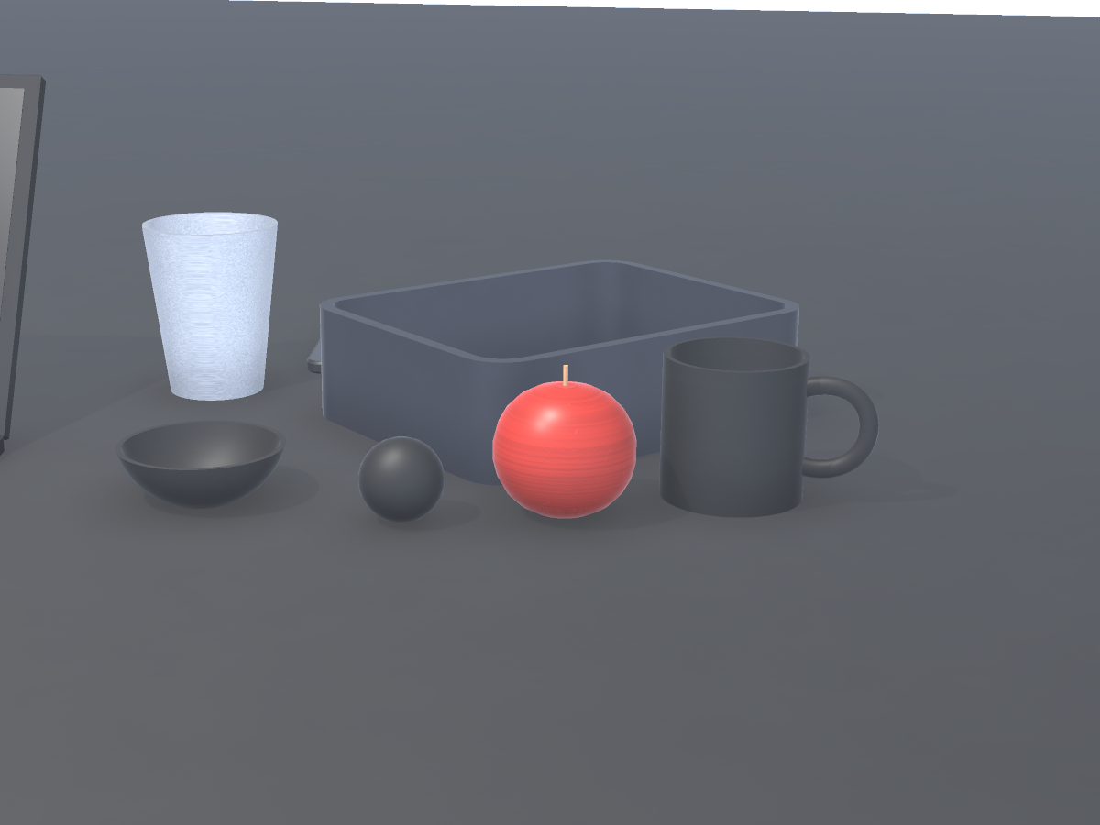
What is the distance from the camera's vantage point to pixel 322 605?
2.496ft

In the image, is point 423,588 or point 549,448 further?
point 549,448

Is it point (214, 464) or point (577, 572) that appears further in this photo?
point (214, 464)

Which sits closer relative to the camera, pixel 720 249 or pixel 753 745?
pixel 753 745

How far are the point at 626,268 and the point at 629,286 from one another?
0.040 ft

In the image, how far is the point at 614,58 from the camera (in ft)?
11.681

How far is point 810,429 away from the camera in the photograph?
102.7 centimetres

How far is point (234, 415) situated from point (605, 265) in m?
0.275

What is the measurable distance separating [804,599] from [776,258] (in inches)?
31.26

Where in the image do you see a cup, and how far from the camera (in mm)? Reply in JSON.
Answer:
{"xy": [213, 300], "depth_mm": 1048}

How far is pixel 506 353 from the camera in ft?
3.706

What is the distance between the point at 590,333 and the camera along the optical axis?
1.171m

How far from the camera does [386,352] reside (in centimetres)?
97.1

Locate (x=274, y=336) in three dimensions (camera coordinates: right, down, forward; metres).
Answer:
(-0.196, -0.054, 1.233)

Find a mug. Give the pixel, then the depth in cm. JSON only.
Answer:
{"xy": [746, 426], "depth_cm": 86.3}

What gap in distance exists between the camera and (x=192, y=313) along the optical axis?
1052 mm

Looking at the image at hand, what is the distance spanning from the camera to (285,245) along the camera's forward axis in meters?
1.565

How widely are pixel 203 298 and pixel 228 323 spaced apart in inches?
0.87

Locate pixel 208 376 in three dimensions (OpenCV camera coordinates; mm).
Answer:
(-210, -22, 1067)
